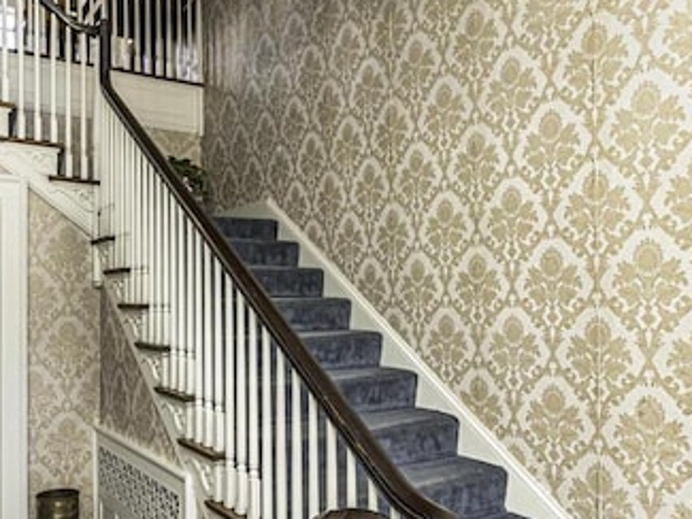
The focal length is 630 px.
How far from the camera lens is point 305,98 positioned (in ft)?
12.3

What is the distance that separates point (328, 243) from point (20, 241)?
1.67 m

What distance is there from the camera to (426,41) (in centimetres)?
304

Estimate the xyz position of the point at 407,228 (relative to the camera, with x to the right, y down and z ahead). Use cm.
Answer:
(27, -14, 308)

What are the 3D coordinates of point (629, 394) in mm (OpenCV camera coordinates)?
(941, 467, 2251)

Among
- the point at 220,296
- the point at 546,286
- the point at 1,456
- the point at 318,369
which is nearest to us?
the point at 318,369

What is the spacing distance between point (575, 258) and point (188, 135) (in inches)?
117

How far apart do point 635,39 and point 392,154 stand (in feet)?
3.75

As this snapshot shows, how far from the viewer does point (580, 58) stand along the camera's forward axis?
247 cm

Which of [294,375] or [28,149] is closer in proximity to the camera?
[294,375]

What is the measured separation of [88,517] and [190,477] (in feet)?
4.65

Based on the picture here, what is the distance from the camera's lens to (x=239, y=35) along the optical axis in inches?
170

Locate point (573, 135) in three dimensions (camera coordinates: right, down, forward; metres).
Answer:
(0.80, -0.44, 2.46)

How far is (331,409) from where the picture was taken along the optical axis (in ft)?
5.00

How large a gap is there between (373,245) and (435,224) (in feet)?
1.39

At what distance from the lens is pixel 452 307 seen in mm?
2844

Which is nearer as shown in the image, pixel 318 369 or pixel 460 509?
pixel 318 369

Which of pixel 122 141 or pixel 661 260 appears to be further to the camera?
pixel 122 141

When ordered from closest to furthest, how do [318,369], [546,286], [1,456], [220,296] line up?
[318,369], [220,296], [546,286], [1,456]

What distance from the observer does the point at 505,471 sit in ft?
8.53

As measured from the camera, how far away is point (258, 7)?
4163 millimetres

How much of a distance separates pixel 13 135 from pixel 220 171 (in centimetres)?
147

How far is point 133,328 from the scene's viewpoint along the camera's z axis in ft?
9.11
